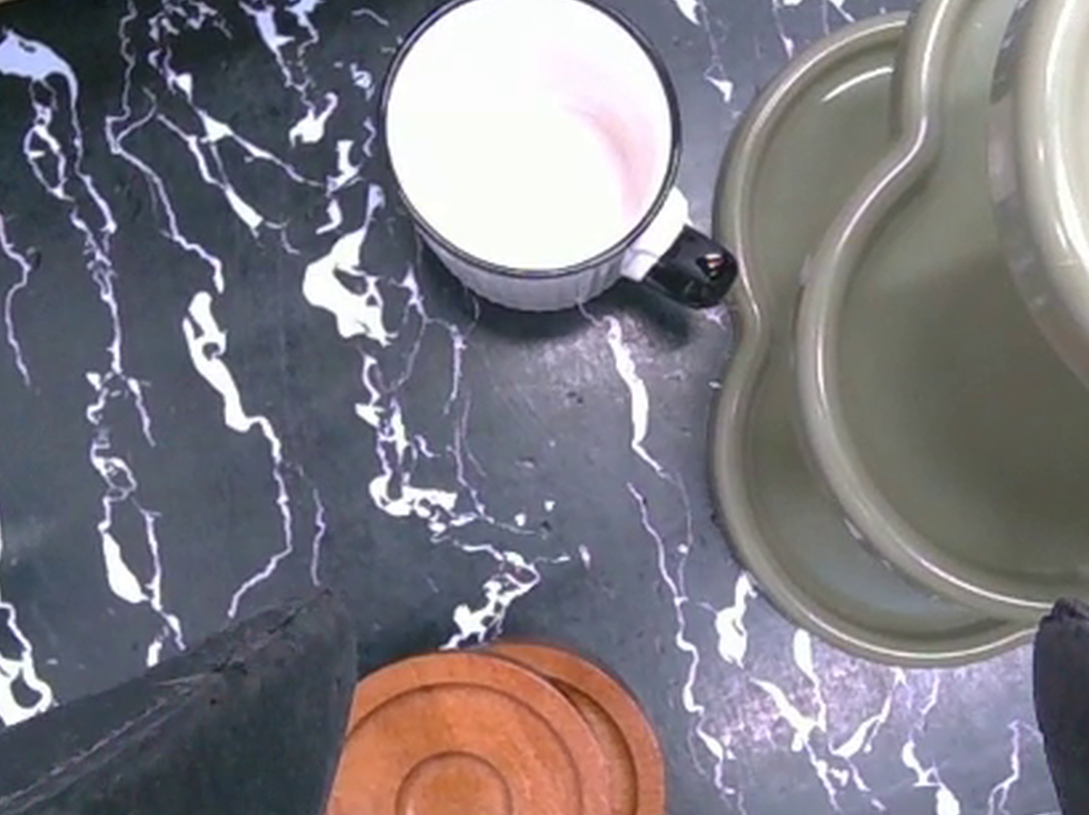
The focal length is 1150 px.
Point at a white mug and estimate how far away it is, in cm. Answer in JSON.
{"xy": [527, 86], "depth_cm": 33.8}
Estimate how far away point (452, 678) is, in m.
0.396
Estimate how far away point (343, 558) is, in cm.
42.6
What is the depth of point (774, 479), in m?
0.431
